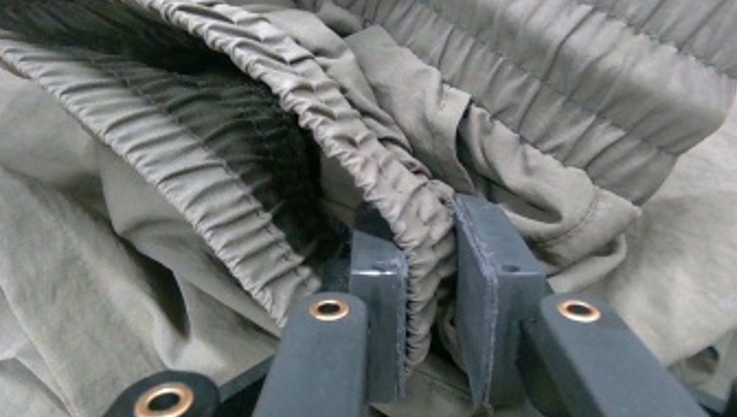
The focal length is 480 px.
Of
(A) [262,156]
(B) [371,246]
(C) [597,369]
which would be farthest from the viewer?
(A) [262,156]

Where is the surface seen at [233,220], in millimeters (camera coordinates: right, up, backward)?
(-26, -2, -94)

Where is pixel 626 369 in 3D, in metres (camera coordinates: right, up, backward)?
(0.031, -0.019, -0.056)

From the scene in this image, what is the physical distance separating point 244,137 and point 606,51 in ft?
0.250

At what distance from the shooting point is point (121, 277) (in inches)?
5.50

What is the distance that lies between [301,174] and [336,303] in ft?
0.171

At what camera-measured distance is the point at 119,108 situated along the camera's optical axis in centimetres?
9.4

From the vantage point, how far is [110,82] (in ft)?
0.319

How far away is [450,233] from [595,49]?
0.045 m

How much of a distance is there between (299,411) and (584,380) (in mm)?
33

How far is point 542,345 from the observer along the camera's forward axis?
6.5 centimetres

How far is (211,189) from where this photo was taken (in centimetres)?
9.3

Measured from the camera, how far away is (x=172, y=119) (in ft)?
0.319

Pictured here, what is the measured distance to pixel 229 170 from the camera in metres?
0.098

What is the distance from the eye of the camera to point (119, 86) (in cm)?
9.8

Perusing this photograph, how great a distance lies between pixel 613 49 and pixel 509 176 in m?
0.031

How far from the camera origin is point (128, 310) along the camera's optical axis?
0.136 m

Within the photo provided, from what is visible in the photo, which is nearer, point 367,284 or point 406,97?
point 367,284

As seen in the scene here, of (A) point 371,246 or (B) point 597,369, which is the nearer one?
(B) point 597,369

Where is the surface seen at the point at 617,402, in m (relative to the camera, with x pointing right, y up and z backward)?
(0.027, -0.021, -0.051)

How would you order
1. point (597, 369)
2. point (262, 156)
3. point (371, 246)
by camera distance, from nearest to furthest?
1. point (597, 369)
2. point (371, 246)
3. point (262, 156)

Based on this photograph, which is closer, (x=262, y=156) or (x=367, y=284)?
(x=367, y=284)

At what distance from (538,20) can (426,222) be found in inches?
1.88
